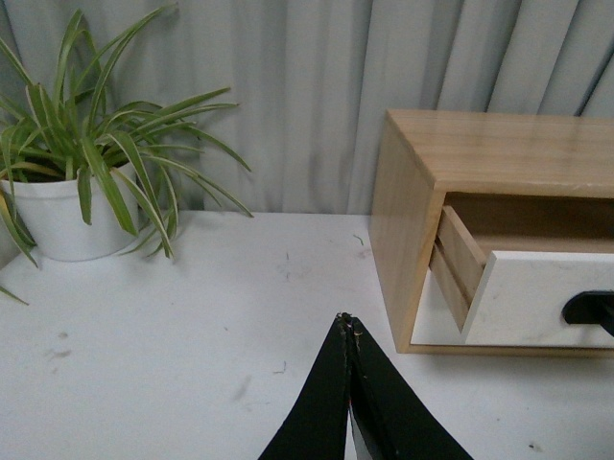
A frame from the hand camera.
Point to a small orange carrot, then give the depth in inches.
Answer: There isn't a small orange carrot in this view.
Which is nearest the camera out of the white pot and pixel x=233, y=423? Use a full sentence.
Answer: Of the white pot and pixel x=233, y=423, the lower depth value goes to pixel x=233, y=423.
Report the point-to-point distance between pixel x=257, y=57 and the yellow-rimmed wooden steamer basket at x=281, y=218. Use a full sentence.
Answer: I can't find the yellow-rimmed wooden steamer basket in this picture.
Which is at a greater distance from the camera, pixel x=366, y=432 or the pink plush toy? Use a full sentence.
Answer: I'd need a view that shows the pink plush toy, and this one doesn't.
